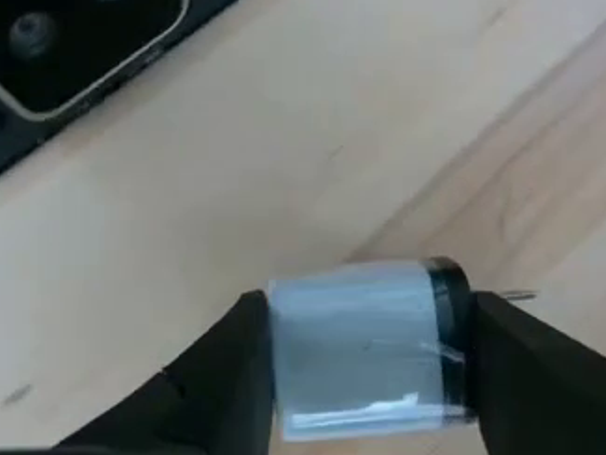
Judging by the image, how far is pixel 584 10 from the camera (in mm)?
142

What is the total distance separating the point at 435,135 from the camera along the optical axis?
135 millimetres

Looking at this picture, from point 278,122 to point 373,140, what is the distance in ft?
0.07

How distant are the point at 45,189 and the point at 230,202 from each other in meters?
0.04

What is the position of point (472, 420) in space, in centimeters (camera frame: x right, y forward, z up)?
(2.8, 9.9, -3.2)

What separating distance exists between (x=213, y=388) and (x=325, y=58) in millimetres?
92

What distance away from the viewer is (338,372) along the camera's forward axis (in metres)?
0.10

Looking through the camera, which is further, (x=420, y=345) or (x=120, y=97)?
(x=120, y=97)

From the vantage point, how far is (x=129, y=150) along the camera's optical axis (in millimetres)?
136

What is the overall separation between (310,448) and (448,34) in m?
0.10

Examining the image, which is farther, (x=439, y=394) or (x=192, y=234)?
(x=192, y=234)

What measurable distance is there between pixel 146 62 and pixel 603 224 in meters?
0.11

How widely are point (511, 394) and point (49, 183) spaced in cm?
10.5

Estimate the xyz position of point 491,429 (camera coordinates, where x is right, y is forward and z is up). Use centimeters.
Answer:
(2.9, 9.1, -3.1)

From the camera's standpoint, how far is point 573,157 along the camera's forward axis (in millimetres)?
134

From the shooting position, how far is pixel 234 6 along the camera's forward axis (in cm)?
14.3

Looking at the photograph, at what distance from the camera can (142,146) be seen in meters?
0.14

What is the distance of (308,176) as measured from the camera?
13.4cm

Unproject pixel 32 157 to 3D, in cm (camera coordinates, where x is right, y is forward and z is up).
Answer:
(-6.0, 13.6, 1.6)

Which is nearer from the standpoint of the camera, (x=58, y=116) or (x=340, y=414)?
(x=340, y=414)

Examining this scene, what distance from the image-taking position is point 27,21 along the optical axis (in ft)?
0.36
